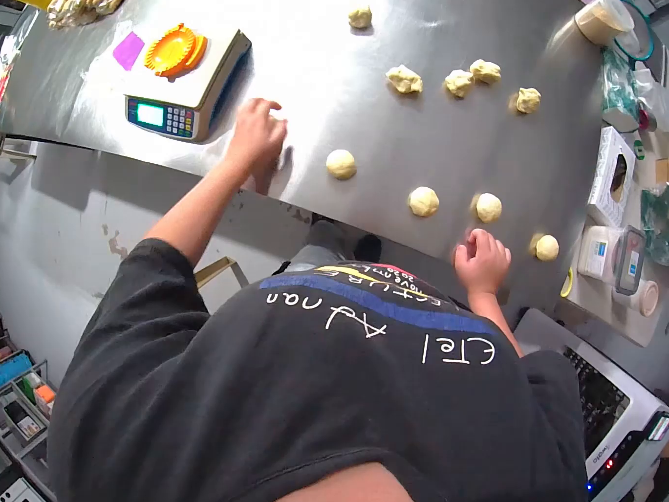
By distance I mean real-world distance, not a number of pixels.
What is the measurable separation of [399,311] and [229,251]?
4.120ft

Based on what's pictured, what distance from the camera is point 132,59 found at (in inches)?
18.37

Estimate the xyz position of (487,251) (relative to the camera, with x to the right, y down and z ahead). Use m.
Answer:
(0.245, -0.003, 0.438)

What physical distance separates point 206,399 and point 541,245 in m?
0.548

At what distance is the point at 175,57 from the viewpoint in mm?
391

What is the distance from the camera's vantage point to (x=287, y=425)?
13.3 centimetres

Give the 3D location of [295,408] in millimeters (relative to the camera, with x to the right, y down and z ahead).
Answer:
(-20, 83, 142)

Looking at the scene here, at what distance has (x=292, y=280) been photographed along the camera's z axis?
0.203 metres

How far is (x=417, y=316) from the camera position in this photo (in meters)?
0.214

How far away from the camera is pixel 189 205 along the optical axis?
1.172 ft

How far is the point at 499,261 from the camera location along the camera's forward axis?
43.7 centimetres

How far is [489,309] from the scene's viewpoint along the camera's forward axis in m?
0.443

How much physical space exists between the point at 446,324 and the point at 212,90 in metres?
0.501

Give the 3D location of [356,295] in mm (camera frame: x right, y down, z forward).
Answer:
(16, 31, 208)

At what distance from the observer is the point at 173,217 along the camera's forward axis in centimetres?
34.7
